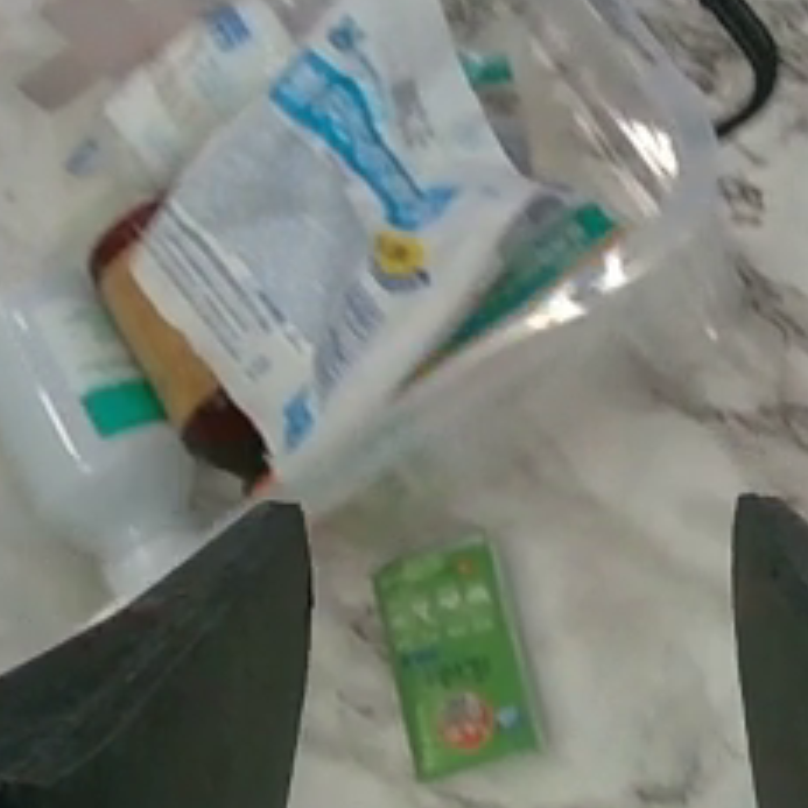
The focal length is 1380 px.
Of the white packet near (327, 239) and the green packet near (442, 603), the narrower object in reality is the green packet.
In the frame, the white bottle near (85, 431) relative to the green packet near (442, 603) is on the left.
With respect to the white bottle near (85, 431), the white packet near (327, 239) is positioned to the right in the frame.
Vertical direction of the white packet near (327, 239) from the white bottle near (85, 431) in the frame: up
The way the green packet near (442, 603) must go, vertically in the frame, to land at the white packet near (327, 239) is up.
